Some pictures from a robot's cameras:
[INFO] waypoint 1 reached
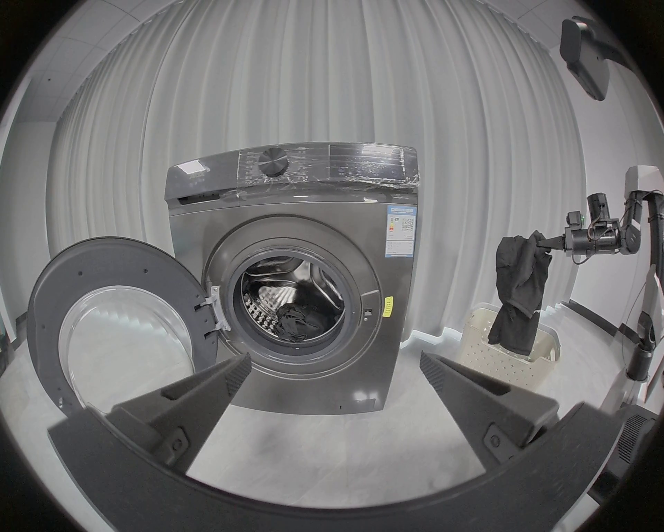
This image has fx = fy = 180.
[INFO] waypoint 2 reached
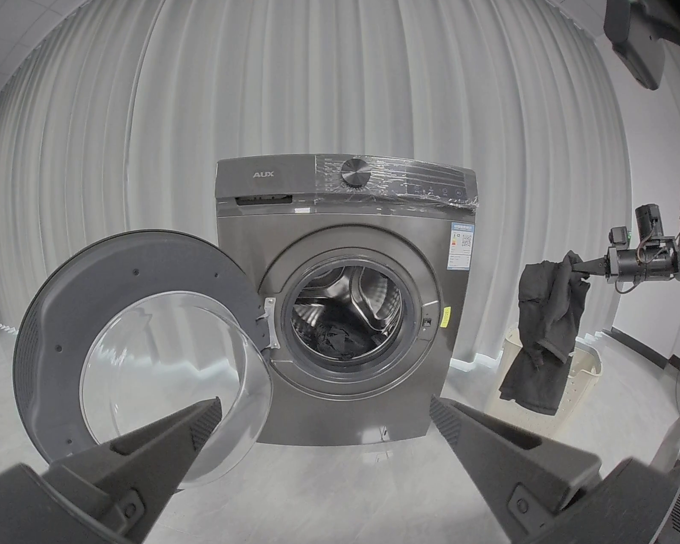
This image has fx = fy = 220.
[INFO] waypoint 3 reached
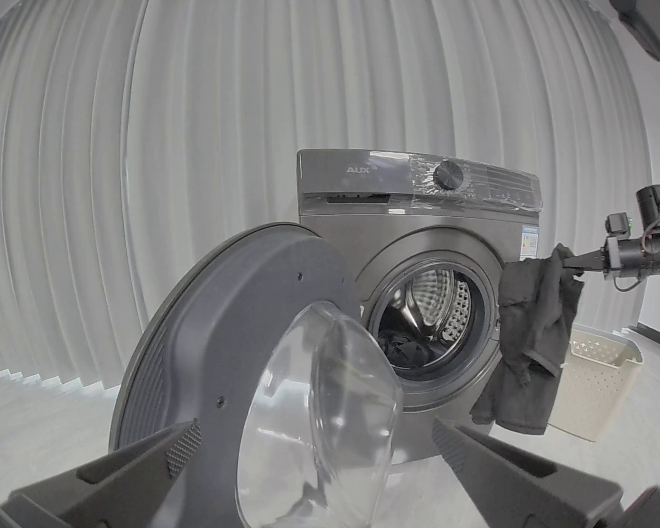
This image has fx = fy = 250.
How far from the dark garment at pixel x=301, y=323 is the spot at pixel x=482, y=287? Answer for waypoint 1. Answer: 101.8 cm.
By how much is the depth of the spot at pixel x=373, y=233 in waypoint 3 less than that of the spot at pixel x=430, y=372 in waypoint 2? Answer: 8.8 cm.
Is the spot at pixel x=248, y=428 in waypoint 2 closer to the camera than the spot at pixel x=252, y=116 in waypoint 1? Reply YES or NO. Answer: YES.
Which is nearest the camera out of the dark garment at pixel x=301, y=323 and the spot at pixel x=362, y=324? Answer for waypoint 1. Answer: The spot at pixel x=362, y=324.
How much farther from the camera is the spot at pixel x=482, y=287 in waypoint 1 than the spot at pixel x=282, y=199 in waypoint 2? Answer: 41.2 cm.
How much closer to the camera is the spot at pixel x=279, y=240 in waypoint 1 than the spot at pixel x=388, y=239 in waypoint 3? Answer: 10.8 cm.
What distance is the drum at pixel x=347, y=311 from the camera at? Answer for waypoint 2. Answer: 81.4 cm.
